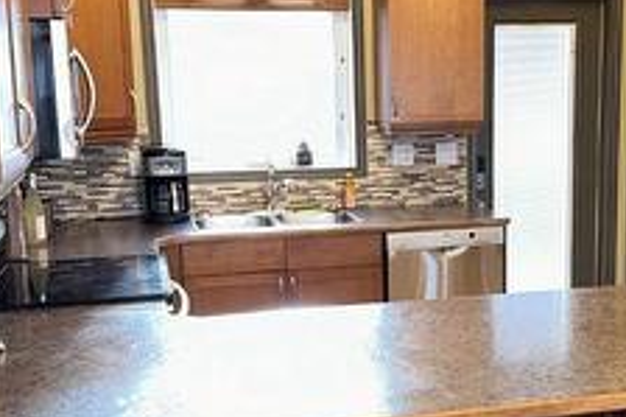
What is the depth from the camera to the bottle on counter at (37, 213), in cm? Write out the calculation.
Edge pixels: (36, 173), (36, 261)
Actual size across the line of sight: about 37.5 cm
Size in pixels = 261 - 173 = 88 px
Focal length: about 920 px
Distance from the camera = focal length * actual size / size in pixels = 920 * 37.5 / 88 = 392.0 cm
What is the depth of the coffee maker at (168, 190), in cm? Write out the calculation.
Edge pixels: (162, 146), (166, 224)
Actual size across the line of sight: about 38.3 cm
Size in pixels = sqrt((166 - 162)^2 + (224 - 146)^2) = 78 px
Distance from the camera = focal length * actual size / size in pixels = 920 * 38.3 / 78 = 451.7 cm
